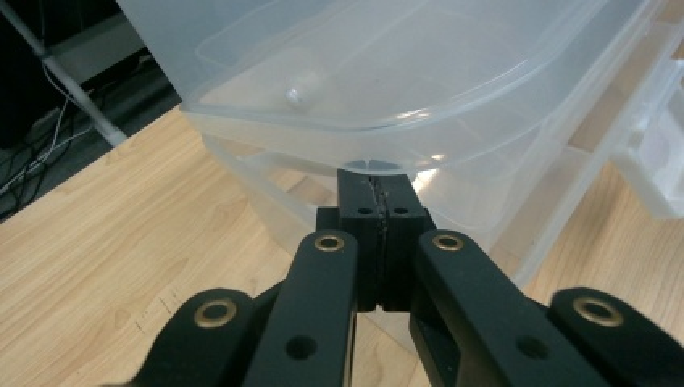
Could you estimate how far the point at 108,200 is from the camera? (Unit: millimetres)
322 mm

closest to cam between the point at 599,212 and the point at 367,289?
the point at 367,289

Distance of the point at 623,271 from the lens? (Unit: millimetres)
215 mm

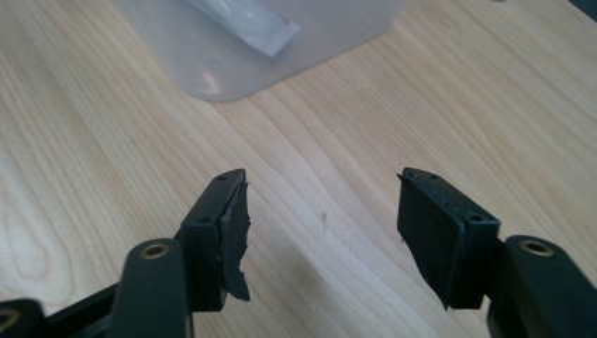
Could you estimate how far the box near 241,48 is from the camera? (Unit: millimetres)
184 mm

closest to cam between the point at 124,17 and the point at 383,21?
the point at 124,17

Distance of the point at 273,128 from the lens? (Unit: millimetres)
166 mm

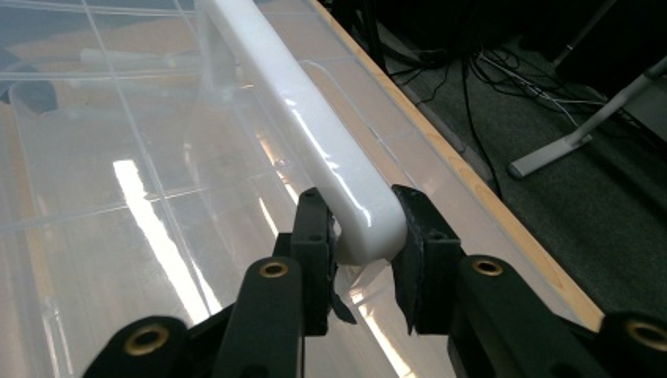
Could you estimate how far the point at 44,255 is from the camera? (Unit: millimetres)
225 mm

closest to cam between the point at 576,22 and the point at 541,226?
the point at 541,226

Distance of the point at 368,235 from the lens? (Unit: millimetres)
86 mm

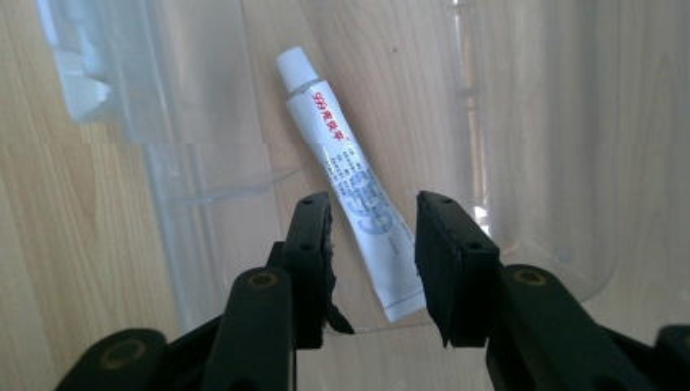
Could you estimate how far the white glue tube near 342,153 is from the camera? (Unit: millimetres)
154 mm

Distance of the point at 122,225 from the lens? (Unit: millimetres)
181 mm

